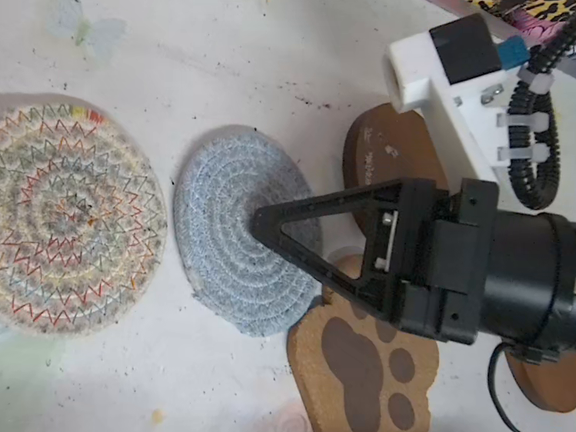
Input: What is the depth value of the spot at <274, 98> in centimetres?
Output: 34.1
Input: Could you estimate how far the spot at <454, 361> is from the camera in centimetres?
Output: 41.7
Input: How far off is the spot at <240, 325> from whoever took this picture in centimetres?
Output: 28.5
